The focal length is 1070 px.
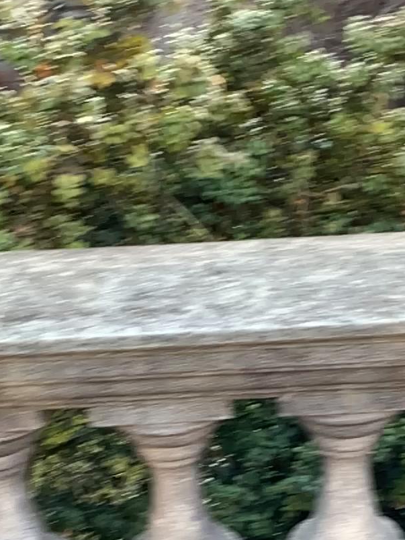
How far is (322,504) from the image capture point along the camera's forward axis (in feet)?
5.49

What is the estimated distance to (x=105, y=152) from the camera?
2277 millimetres

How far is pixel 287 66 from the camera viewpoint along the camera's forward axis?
9.51 ft

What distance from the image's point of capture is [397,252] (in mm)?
1486

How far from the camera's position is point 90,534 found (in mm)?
2565

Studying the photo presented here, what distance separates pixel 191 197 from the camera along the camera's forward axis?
2.54m

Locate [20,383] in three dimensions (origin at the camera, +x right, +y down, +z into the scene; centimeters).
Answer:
(-24, 15, 144)

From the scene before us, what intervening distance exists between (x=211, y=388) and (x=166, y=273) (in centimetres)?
17

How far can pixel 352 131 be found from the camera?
2.91 metres

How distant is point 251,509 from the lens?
2557 mm

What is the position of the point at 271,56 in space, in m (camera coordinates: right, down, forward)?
(0.19, -0.56, 2.91)

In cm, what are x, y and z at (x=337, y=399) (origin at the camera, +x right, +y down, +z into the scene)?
(19, 18, 150)

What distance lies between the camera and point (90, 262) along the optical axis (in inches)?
59.2
